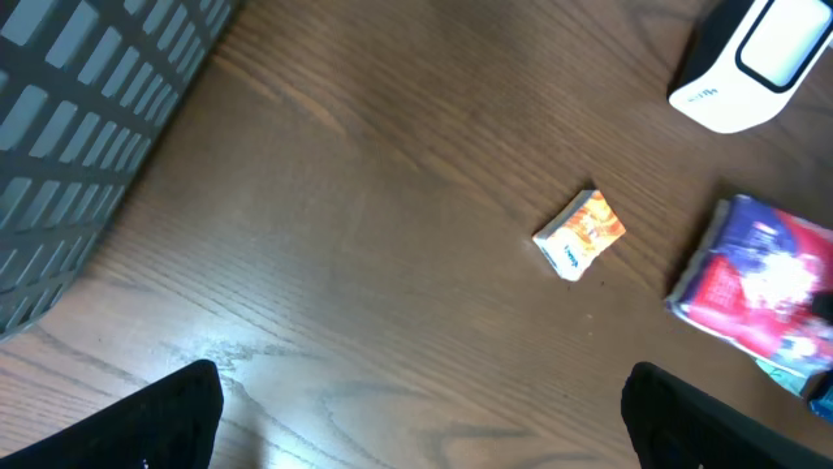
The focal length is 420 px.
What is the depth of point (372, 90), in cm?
37.0
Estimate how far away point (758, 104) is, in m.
0.392
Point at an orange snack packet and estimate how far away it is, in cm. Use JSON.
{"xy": [586, 228], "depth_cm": 38.3}
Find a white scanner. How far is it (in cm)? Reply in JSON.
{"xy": [759, 43], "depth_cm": 37.7}
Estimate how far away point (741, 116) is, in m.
0.410
